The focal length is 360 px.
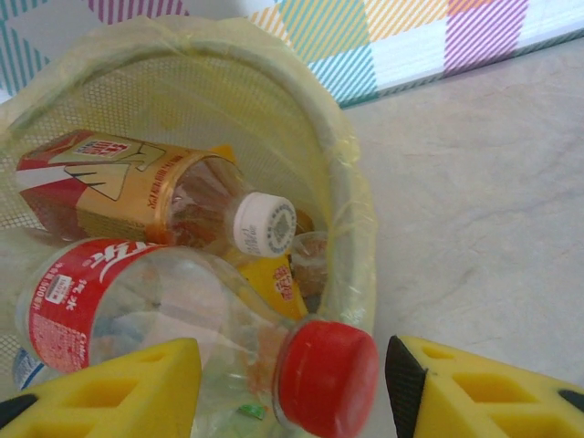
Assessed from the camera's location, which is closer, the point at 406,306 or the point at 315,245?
the point at 315,245

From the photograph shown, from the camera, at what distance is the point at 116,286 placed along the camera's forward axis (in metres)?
0.124

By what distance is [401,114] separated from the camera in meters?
0.466

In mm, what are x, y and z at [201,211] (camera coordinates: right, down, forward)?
(-42, -4, 173)

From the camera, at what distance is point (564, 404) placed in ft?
0.192

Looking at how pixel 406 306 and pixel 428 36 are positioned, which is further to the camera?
pixel 428 36

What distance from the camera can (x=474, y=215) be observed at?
1.283 ft

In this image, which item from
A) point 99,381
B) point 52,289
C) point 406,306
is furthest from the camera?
point 406,306

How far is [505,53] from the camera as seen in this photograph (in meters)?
0.455

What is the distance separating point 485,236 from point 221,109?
0.305 m

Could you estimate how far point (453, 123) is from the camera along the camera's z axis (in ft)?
1.439

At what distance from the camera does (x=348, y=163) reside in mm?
143

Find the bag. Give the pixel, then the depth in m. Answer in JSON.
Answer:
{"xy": [155, 100], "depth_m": 0.249}

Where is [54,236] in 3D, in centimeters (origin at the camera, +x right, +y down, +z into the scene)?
(-13.6, 1.0, 20.7)

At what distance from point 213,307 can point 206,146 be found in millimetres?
172

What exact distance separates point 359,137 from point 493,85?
0.568 feet

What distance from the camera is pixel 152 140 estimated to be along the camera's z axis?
0.273m

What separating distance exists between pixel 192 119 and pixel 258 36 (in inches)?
3.58

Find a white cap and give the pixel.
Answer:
[265, 224]
